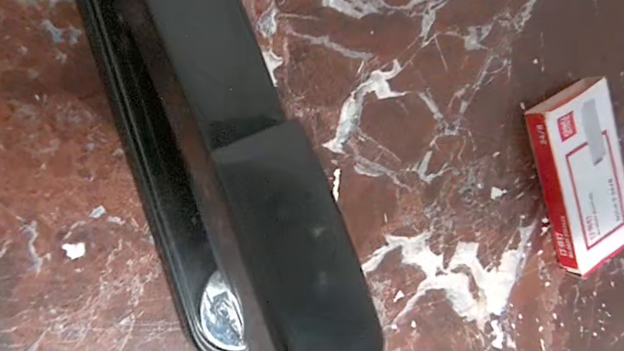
Guess the length of the small red-and-white staple box. [inches]
Answer:
2.9 inches, roughly.
Find the distance between the small red-and-white staple box at (572, 122) and the black stapler at (271, 293). [inches]
Answer:
About 7.1 inches.
